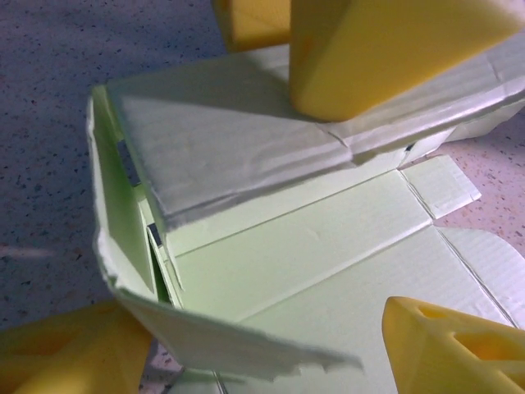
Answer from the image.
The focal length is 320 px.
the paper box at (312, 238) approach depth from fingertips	71 mm
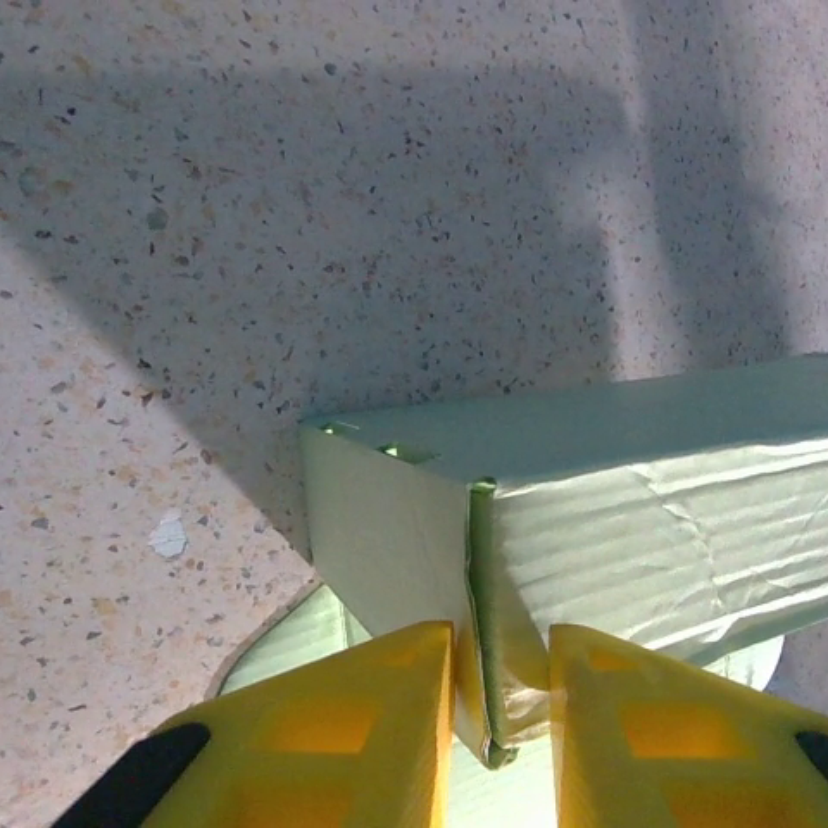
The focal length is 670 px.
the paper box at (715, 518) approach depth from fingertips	29 mm
